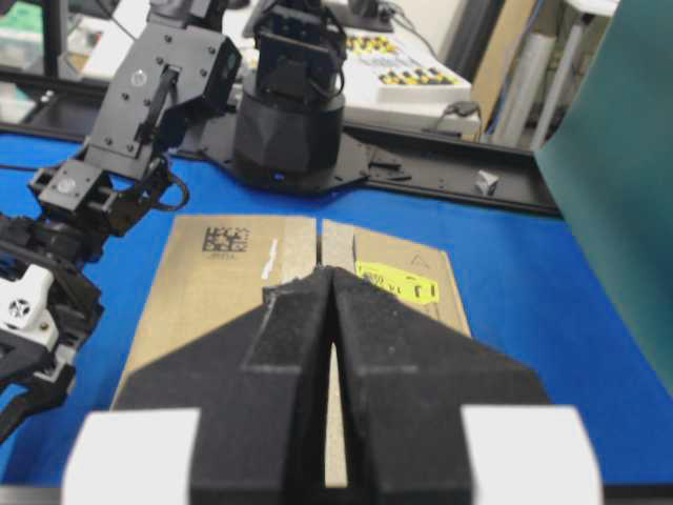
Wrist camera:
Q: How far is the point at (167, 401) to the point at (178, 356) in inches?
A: 0.6 inches.
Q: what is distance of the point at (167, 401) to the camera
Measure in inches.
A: 3.5 inches.
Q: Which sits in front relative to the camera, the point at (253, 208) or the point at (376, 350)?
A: The point at (376, 350).
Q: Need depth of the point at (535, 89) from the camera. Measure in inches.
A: 103.9 inches.
